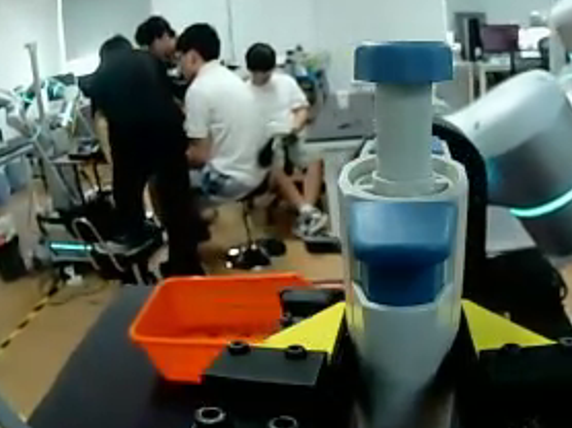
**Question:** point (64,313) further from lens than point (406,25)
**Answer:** No

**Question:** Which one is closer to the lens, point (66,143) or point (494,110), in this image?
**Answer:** Point (494,110)

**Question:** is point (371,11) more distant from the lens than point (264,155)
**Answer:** Yes

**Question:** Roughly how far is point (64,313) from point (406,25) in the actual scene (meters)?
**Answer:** 4.65 m

